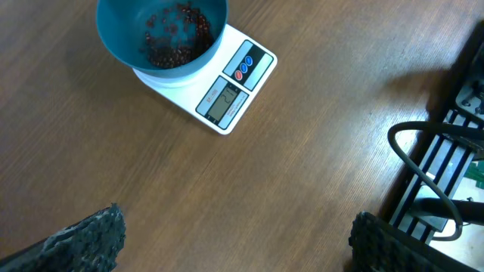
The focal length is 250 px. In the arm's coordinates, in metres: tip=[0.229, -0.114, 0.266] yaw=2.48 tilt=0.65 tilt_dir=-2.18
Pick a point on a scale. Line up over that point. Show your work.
Scale: pixel (214, 93)
Spot straight below the gripper: (248, 195)
Error right in the image ≈ -0.052 m
Error up in the image ≈ 0.153 m
Image right, in the arm's axes = (cos(yaw), sin(yaw)) = (cos(2.48), sin(2.48)) = (-0.789, 0.614)
Image up, in the arm's axes = (-sin(yaw), cos(yaw)) = (-0.614, -0.789)
Move = error right × image right + error up × image up = -0.052 × (-0.789, 0.614) + 0.153 × (-0.614, -0.789) = (-0.053, -0.153) m
Target = tip + move = (0.229, -0.114) + (-0.053, -0.153) = (0.176, -0.267) m
Length of the move = √((-0.053)² + (-0.153)²) = 0.162 m
Lined up already (within 0.02 m)? 0.162 ≥ 0.02, so no
